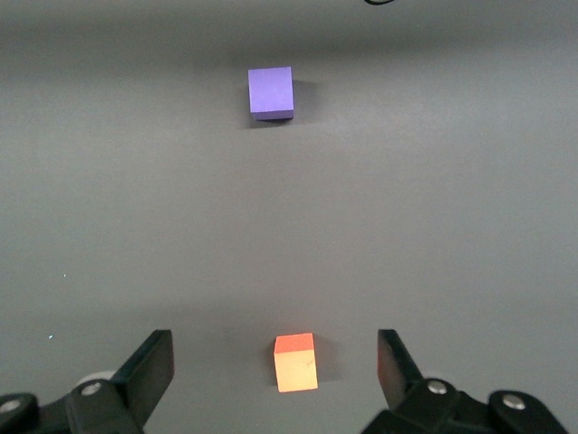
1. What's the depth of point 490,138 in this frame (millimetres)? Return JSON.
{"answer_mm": 552}
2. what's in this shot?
A grey surface with a purple block near the top, an orange block near the bottom, two black gripper fingers at the lower corners and a bit of something black at the top edge.
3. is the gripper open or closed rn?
It's open, with the two fingers spread well apart.
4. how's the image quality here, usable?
Yes, it's reasonably sharp with soft, slightly dim lighting.
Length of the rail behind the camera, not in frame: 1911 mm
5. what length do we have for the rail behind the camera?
The rail behind the camera is 1911 mm long.
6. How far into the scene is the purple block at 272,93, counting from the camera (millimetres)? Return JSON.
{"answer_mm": 498}
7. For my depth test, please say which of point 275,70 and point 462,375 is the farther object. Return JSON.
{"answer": "point 462,375"}
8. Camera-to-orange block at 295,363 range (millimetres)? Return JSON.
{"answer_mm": 531}
